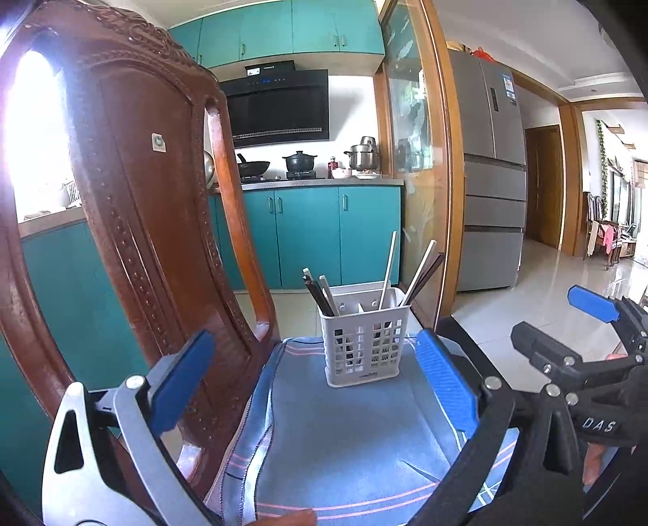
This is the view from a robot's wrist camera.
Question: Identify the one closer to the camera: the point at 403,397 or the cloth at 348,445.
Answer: The cloth at 348,445

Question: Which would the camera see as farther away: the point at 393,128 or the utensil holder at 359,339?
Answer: The point at 393,128

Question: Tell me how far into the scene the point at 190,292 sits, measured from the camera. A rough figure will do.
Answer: 24 centimetres

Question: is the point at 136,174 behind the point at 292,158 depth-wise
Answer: No

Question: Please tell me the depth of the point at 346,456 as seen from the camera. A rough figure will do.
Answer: 25 centimetres

